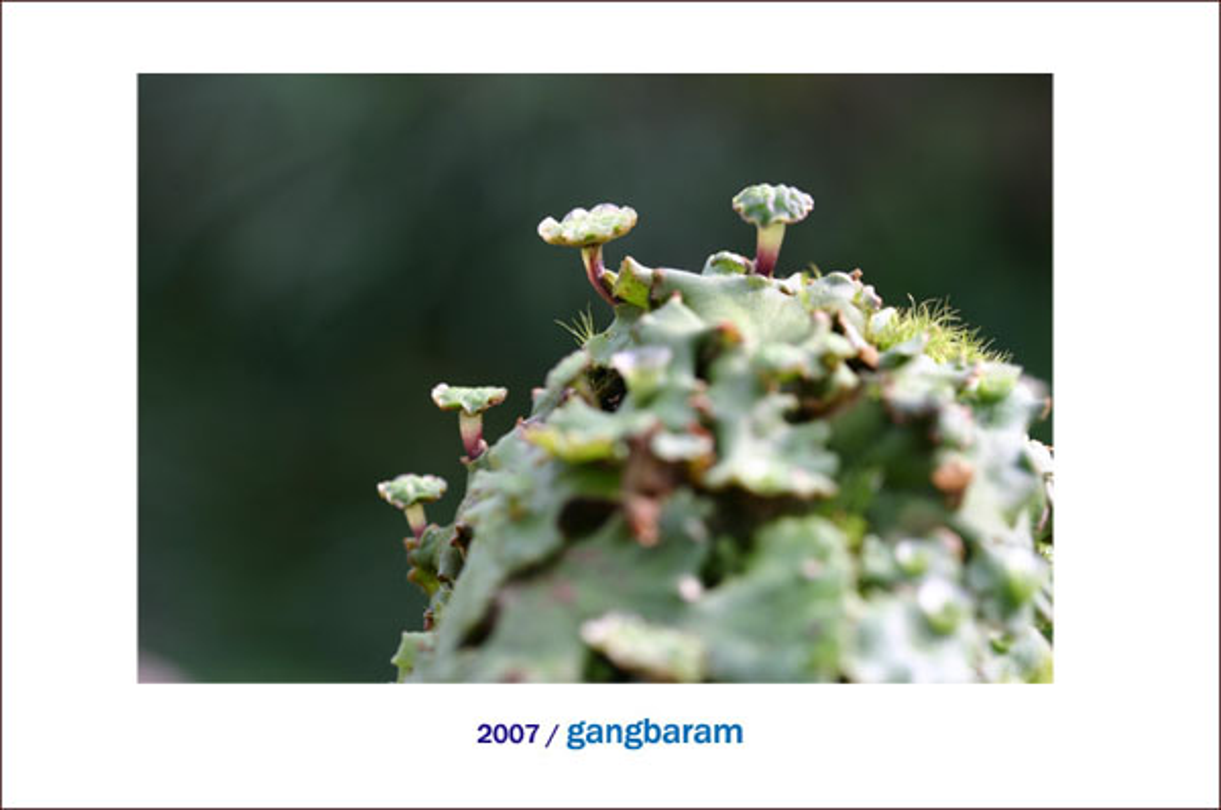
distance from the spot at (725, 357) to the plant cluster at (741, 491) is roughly 0.4 inches
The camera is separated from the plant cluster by 4.8 inches.
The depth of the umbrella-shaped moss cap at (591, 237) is 5.5 inches.
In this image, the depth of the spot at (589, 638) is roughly 4.6 inches.
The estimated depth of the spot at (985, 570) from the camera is 4.9 inches.
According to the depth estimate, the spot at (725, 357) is 4.9 inches from the camera.
